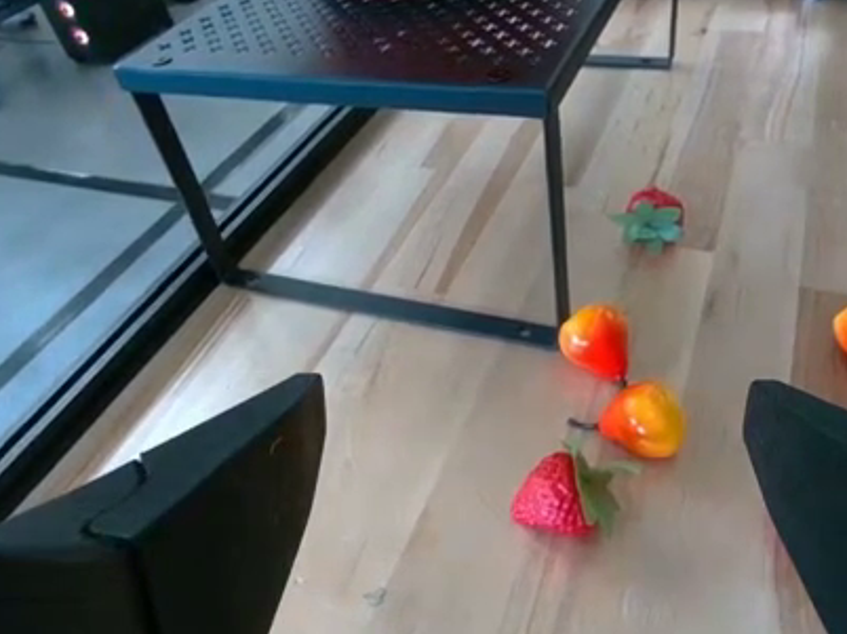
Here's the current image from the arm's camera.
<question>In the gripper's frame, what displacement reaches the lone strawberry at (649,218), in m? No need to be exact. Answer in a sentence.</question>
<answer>Using the gripper's own axes, the move from the fingertips to the lone strawberry at (649,218) is 0.08 m to the right, 0.03 m down and 0.26 m forward.</answer>
